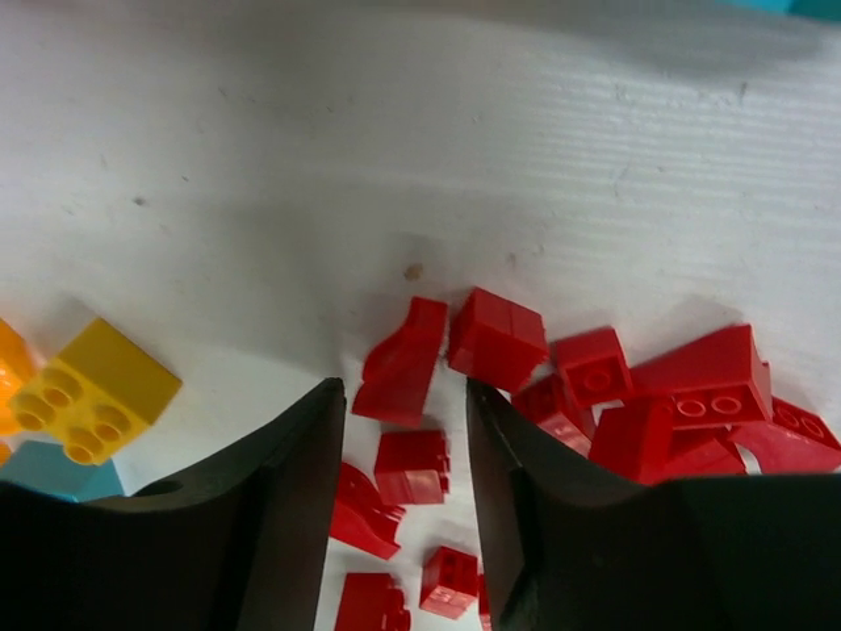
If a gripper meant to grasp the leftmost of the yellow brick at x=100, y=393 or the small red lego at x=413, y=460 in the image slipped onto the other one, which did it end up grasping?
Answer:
the small red lego
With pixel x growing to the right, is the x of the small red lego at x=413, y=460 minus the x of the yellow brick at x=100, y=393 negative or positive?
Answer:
positive
